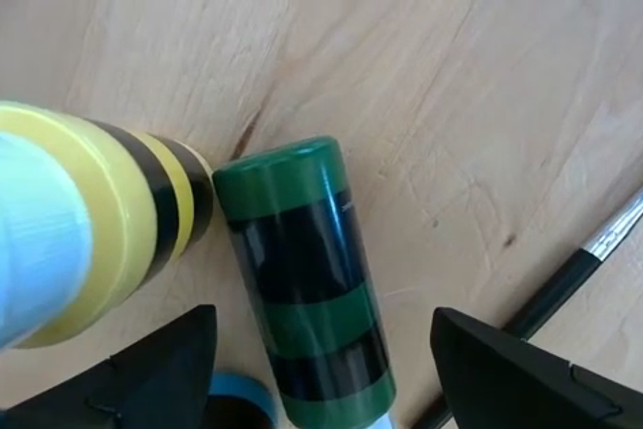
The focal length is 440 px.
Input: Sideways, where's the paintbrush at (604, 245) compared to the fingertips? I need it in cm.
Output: It comes to 8.8 cm to the right.
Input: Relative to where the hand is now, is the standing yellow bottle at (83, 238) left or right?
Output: Left, no doubt.
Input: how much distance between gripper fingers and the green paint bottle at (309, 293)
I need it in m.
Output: About 0.009 m.
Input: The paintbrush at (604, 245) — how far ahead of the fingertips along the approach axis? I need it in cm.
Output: Around 2.9 cm to go.
